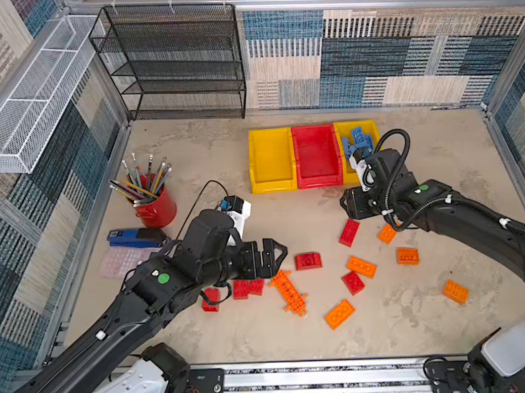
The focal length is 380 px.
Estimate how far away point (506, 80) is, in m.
1.172
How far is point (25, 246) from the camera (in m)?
0.808
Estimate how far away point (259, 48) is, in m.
1.097
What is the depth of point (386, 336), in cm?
81.5
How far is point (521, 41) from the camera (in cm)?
104.7
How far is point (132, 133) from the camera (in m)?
1.198
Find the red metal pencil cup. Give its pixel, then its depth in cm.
(155, 215), 91.3 cm
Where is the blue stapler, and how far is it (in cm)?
(116, 237), 92.4 cm
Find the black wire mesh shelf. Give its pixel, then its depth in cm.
(163, 62), 112.4 cm
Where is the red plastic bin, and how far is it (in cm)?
(323, 156), 113.2 cm
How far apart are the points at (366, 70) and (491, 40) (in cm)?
35.4
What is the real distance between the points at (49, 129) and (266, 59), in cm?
59.1
